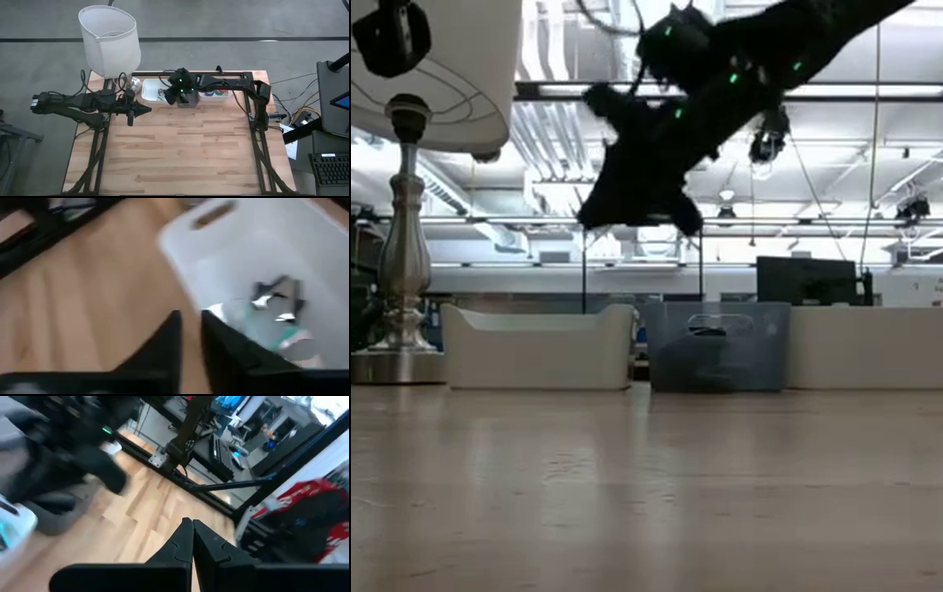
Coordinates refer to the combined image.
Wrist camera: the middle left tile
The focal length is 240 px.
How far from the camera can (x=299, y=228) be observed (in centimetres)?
23.5

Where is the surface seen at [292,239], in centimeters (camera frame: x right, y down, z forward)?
(12.9, -6.1, 25.5)

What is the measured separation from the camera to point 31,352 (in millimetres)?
349

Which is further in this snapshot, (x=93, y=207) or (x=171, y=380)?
(x=93, y=207)

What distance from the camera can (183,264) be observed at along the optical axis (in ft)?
0.966

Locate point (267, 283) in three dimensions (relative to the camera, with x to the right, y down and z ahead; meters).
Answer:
(0.104, -0.014, 0.265)

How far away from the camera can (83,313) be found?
0.346 meters

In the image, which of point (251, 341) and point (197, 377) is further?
point (197, 377)

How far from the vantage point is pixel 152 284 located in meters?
0.327

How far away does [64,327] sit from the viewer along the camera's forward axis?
0.348m

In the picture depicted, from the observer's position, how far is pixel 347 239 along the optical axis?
186 millimetres

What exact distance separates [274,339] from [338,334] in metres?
0.058

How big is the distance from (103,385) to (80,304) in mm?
345

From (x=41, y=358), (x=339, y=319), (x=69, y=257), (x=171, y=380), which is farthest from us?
(x=69, y=257)

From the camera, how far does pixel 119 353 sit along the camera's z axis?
0.989 ft

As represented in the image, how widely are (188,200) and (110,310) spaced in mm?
191

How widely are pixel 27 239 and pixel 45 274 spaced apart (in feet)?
0.292
